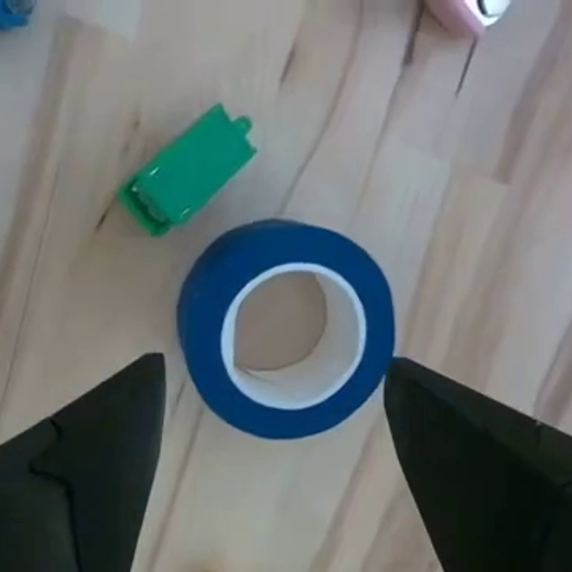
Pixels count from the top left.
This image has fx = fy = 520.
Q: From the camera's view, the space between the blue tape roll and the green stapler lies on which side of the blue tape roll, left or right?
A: left
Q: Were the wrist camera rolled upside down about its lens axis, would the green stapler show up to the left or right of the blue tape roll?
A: right
